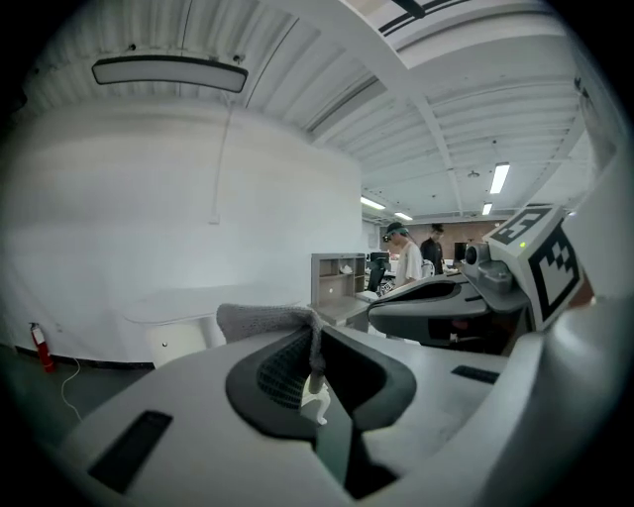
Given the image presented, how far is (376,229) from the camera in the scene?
507.4 cm

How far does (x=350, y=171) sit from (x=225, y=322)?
2.540m

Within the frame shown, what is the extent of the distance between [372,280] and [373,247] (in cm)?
241.0

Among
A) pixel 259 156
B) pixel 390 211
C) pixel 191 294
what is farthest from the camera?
pixel 390 211

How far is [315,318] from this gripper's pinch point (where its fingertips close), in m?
0.011

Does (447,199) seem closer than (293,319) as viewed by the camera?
No

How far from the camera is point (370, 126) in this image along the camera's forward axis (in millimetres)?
1509

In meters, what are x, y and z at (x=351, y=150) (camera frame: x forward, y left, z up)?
(2.069, -0.545, 1.607)

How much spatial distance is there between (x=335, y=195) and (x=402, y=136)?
128.7 centimetres

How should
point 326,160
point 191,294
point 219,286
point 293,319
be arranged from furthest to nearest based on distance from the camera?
1. point 326,160
2. point 219,286
3. point 191,294
4. point 293,319

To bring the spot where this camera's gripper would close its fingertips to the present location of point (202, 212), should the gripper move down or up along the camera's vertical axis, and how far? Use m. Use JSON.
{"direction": "up", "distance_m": 0.372}

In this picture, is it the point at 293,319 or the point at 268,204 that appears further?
the point at 268,204

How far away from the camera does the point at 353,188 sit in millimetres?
2223

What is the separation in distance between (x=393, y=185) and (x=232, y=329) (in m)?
3.954

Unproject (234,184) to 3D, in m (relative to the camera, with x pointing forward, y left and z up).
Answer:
(1.172, 0.730, 0.598)

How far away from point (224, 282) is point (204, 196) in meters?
0.741

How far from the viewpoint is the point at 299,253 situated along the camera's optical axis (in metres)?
1.630

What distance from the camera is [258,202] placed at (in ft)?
4.341

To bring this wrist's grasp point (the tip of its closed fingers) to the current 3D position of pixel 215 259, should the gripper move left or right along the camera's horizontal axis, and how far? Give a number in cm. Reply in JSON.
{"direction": "left", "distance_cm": 84.3}

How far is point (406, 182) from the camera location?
9.586 ft

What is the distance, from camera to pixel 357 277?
214.7 cm

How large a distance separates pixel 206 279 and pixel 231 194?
0.753m

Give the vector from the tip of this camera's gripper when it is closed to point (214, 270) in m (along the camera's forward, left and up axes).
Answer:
(0.988, 0.851, -0.105)

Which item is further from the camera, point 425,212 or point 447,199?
point 425,212

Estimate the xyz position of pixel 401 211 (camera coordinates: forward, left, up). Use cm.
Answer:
(482.6, -302.4, 143.9)

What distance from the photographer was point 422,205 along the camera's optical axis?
13.932 feet

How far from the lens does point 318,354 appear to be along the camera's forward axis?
9.9cm
